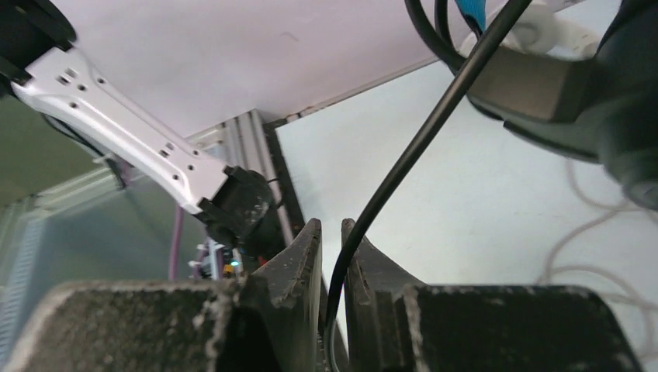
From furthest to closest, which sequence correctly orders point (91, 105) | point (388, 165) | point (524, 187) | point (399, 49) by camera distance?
1. point (399, 49)
2. point (388, 165)
3. point (524, 187)
4. point (91, 105)

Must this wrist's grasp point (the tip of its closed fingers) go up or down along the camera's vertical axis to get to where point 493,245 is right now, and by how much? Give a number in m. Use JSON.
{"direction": "down", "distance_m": 0.056}

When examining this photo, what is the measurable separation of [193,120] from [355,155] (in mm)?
350

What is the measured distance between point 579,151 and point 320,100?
0.65m

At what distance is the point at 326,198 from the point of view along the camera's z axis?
1.712ft

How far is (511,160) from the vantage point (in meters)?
0.48

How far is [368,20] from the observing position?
2.046ft

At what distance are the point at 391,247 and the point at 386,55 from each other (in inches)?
16.88

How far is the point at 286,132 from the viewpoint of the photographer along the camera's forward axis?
2.072 ft

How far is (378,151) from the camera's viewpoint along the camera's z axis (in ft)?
1.81

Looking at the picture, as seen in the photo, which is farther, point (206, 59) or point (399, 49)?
point (399, 49)

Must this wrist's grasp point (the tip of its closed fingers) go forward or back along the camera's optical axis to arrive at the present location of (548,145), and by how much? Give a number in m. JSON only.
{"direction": "back", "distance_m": 0.036}

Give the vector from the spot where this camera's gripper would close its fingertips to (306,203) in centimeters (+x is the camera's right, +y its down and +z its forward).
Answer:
(-3.8, 0.9, 37.7)

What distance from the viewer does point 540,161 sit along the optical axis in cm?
46.8

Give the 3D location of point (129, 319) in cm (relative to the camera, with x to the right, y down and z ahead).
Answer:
(-2.0, 1.3, 3.2)

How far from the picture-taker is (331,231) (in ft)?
1.60

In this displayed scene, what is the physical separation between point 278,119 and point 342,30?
213 millimetres

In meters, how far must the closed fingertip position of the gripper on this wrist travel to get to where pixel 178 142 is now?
0.27

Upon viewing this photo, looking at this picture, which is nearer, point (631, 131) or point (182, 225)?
point (631, 131)

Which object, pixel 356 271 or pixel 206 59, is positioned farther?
pixel 206 59

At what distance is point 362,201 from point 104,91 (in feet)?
1.13

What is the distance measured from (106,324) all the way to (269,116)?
0.71 m

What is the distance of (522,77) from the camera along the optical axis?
95 mm

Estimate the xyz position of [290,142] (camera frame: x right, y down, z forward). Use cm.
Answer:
(-7.6, -8.1, 61.4)

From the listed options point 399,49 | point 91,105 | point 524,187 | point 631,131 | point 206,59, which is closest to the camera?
point 631,131

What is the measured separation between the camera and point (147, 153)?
0.34 metres

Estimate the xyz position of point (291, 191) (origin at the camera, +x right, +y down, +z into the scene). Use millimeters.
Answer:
(-67, 8, 551)
